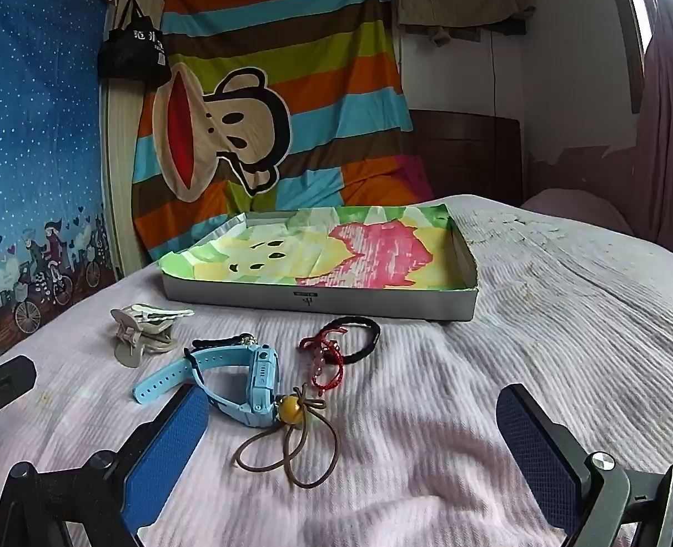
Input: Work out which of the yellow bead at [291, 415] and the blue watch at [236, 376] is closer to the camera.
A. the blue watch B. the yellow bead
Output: B. the yellow bead
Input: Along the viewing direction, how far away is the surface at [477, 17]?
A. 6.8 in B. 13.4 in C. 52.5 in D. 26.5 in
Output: C. 52.5 in
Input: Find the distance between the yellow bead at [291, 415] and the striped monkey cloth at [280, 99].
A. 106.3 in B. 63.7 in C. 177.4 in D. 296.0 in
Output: B. 63.7 in
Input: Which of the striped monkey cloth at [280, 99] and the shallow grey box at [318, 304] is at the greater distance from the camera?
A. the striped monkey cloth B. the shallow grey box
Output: A. the striped monkey cloth
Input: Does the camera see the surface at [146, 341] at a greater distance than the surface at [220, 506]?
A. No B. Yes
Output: B. Yes
